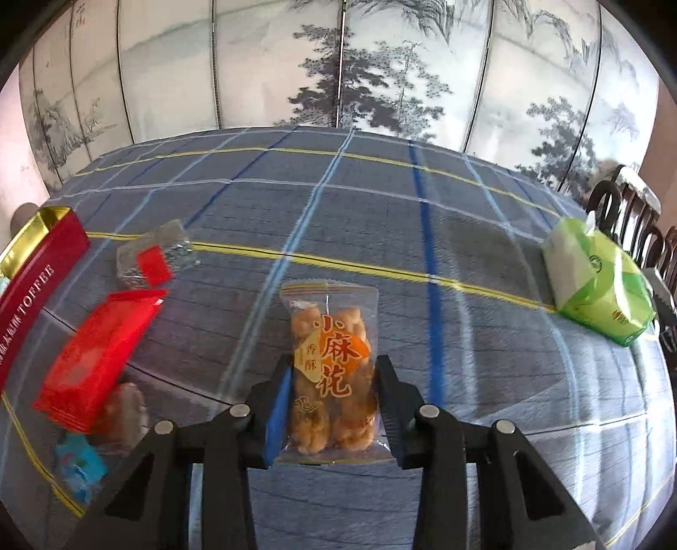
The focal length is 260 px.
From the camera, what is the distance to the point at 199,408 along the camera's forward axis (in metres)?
0.11

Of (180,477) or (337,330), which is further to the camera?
(337,330)

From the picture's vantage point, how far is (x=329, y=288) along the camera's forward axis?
0.14 m

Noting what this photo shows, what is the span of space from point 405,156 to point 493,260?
229 mm

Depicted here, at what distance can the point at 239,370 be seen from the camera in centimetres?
12.5

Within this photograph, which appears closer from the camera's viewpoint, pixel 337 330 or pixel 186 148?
pixel 337 330

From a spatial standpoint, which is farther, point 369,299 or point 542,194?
point 542,194

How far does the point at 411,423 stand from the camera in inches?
2.82

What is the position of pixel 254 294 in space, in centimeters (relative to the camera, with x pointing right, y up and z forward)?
(-5.0, -0.1, 15.8)

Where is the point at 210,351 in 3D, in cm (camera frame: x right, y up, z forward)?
(-6.8, -3.2, 13.0)

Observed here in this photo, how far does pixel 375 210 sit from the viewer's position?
22.6 cm

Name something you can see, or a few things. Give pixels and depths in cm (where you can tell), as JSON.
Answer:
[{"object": "painted folding screen", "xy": [338, 64]}, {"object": "green tissue pack", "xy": [601, 284]}, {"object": "pale packet", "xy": [124, 406], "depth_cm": 8.4}]

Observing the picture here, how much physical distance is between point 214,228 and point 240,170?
0.408 feet

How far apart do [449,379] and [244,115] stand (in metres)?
1.07

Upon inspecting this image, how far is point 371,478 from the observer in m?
0.09

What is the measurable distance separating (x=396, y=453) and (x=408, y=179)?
28.9 centimetres

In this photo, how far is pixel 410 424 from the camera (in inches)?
2.81

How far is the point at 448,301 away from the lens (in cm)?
16.2
